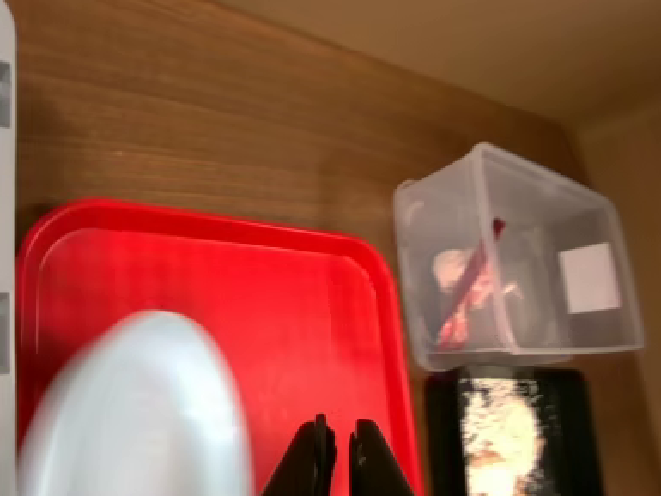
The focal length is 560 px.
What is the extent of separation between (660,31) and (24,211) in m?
0.691

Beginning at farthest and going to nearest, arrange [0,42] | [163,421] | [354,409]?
[354,409], [163,421], [0,42]

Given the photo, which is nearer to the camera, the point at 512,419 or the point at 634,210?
the point at 512,419

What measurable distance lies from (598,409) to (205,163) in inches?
24.61

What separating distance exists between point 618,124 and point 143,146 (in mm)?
801

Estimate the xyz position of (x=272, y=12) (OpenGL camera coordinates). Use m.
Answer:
(-0.050, 0.203, -0.481)

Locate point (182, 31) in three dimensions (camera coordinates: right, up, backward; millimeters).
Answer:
(-110, 161, -418)

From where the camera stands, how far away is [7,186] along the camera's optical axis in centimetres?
21.2

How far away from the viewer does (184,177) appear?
1.270 ft

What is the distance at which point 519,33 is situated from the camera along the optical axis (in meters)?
0.596

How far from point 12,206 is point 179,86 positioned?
217 mm

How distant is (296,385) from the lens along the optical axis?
404mm

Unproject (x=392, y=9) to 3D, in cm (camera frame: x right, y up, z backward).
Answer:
(5.7, 21.9, -51.1)

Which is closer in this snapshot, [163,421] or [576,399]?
[163,421]

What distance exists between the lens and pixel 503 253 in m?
0.646

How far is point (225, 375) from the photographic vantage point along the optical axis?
36.6 cm

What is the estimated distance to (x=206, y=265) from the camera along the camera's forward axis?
1.238ft

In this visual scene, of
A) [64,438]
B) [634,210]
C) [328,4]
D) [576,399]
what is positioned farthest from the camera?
[634,210]

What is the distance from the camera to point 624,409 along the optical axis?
79.2 cm

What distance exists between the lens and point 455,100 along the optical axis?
2.213ft

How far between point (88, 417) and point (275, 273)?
0.537ft

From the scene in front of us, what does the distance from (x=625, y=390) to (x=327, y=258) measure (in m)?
0.603

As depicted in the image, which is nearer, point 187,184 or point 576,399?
point 187,184
